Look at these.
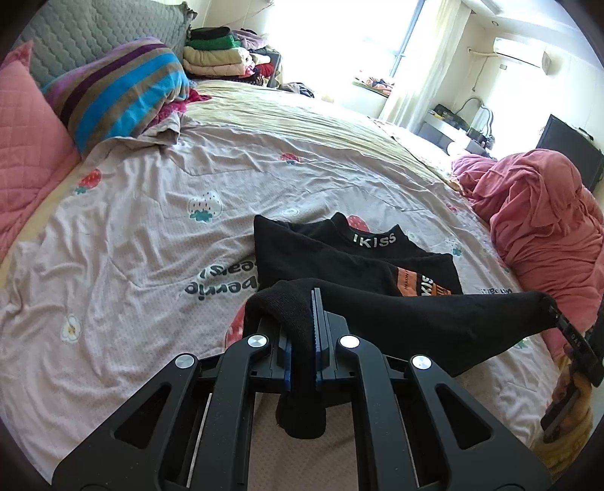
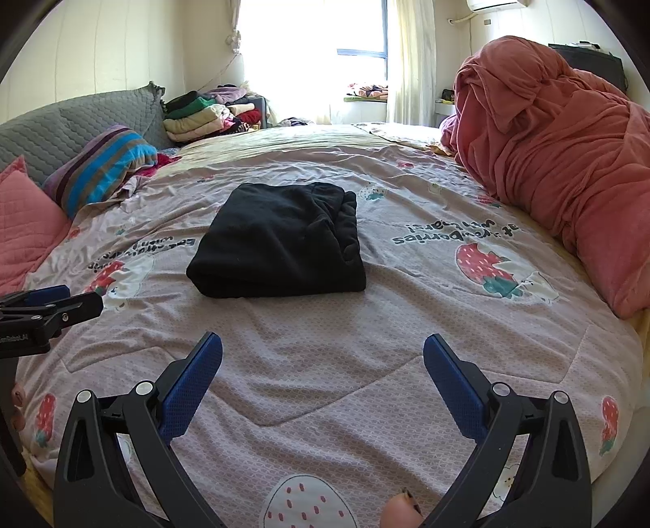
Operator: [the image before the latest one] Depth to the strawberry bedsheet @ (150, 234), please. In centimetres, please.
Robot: 28.1 cm.
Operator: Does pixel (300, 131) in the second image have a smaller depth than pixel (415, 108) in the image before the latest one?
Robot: Yes.
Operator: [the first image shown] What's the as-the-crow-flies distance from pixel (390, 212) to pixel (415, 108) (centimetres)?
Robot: 271.9 cm.
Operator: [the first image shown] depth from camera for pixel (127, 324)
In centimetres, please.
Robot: 19.2 cm.
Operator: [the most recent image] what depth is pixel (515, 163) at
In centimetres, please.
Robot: 37.7 cm.
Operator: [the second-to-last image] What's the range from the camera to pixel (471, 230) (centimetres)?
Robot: 63.5 cm.
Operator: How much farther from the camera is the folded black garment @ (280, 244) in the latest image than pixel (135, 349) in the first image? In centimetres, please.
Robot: 9.9 cm.
